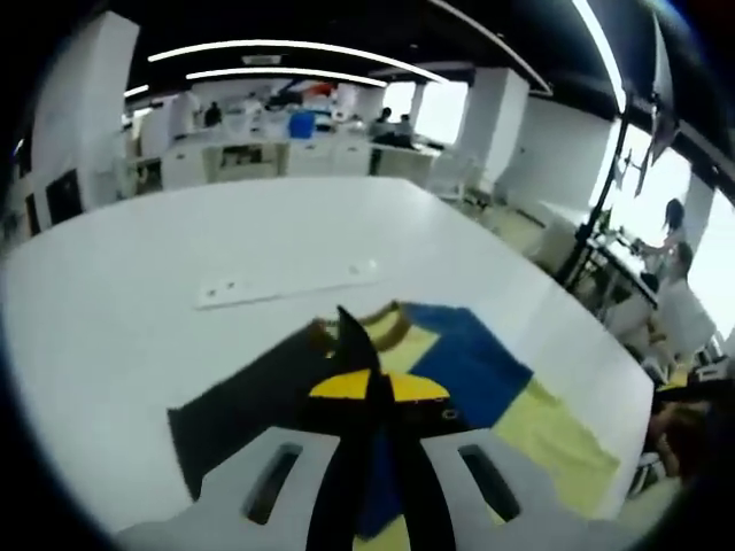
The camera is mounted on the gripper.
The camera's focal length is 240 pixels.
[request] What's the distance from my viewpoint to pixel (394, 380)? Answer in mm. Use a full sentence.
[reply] Looking through the camera, pixel (394, 380) is about 99 millimetres away.
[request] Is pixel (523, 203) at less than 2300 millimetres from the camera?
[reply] no
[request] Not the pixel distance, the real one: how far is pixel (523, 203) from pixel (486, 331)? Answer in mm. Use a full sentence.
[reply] Taking depth into account, pixel (523, 203) and pixel (486, 331) are 4484 millimetres apart.
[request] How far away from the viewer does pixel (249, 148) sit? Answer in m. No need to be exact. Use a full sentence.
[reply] The range from the camera to pixel (249, 148) is 3.55 metres.
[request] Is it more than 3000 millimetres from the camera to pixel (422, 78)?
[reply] yes
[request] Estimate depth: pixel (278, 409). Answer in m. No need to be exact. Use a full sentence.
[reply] Pixel (278, 409) has a depth from the camera of 0.19 metres.
